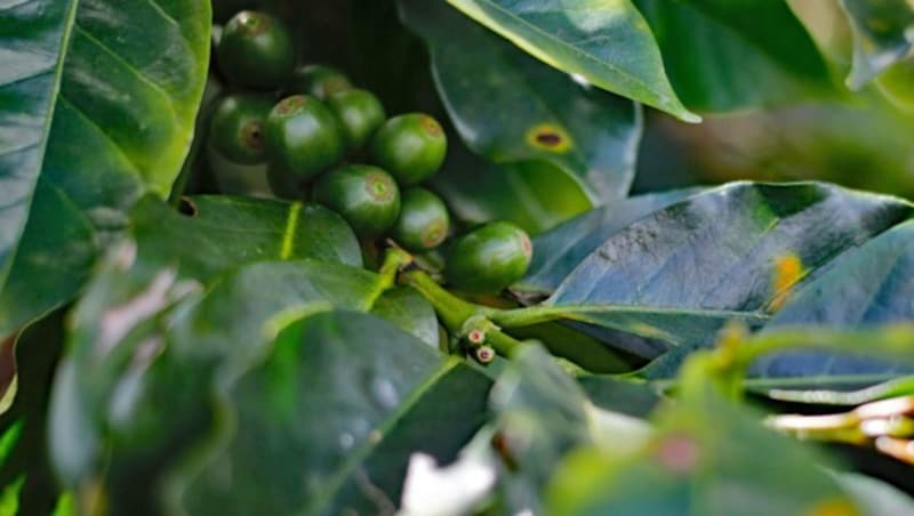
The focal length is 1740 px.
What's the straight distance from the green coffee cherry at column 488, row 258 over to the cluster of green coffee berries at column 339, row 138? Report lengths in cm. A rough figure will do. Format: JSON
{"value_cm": 3}

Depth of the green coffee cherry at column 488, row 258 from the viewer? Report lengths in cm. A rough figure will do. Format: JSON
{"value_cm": 29}

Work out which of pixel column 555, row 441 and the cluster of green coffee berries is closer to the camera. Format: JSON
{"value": "pixel column 555, row 441"}

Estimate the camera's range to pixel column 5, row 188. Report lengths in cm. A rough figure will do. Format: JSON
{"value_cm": 25}

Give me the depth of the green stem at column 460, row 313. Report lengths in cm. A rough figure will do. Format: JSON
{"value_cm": 28}

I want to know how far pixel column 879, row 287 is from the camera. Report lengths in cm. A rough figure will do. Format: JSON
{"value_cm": 26}

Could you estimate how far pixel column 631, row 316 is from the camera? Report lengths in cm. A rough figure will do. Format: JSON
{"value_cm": 28}

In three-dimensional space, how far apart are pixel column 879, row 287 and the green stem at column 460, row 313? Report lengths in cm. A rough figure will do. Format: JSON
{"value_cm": 7}

